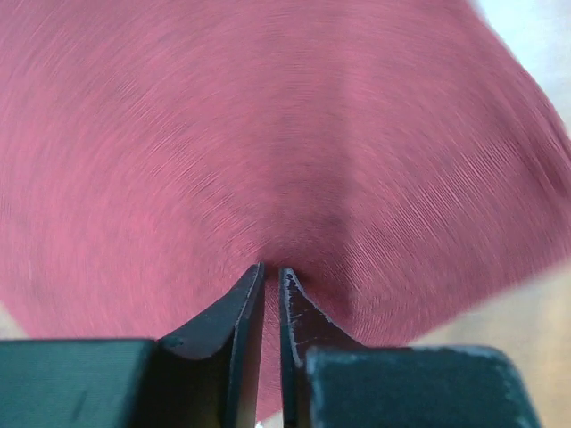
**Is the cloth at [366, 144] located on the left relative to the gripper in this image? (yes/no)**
no

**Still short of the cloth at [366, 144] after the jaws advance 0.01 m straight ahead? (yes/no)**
yes

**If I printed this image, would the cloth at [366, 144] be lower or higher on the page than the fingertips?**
higher

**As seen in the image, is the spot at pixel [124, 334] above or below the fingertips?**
below

